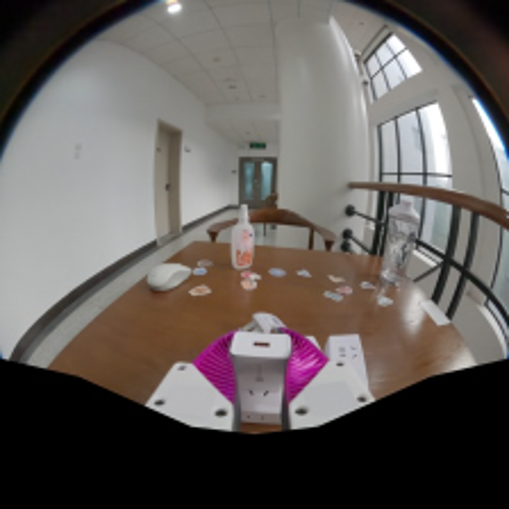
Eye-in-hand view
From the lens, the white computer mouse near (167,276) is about 36.1 cm away.
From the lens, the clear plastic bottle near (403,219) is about 34.6 cm away.
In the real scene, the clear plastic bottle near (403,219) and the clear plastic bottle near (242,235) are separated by 37.5 cm, point to point.
